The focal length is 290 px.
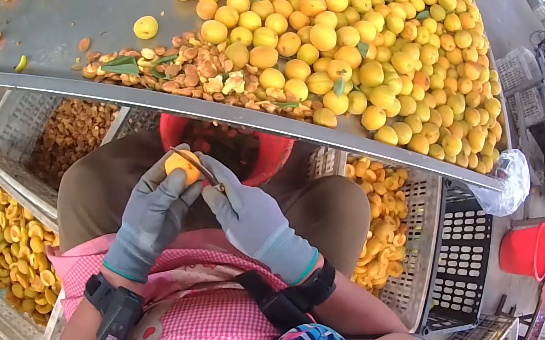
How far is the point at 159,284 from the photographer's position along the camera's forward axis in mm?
358

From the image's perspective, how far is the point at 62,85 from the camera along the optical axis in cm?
34.7

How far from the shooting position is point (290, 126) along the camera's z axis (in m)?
0.444

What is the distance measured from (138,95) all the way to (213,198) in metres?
0.198

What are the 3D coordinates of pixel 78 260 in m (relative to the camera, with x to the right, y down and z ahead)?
(-0.270, 0.130, 0.323)

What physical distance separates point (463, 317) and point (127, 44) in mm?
1239

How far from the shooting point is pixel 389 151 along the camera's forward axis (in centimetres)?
48.4

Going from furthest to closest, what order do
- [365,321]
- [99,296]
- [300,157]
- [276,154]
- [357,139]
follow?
[300,157] > [276,154] > [357,139] > [365,321] > [99,296]

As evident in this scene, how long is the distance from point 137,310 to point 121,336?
0.037m

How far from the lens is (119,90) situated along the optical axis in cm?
37.2

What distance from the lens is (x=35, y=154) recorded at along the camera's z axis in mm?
634

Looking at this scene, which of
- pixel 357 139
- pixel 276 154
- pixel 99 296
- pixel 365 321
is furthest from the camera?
pixel 276 154

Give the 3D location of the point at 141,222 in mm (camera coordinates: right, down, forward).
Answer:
(-150, 62, 303)

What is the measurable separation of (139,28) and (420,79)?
1.923ft

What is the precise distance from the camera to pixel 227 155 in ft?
2.525

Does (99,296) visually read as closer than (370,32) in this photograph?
Yes

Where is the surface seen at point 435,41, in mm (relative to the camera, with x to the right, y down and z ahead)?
(419, -321, 586)

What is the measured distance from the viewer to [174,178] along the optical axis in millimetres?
318

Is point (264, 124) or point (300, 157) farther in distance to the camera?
point (300, 157)

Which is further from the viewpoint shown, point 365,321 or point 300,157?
point 300,157

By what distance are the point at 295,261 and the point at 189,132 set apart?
0.562 m

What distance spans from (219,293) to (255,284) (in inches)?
1.99

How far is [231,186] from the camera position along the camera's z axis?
0.326 metres
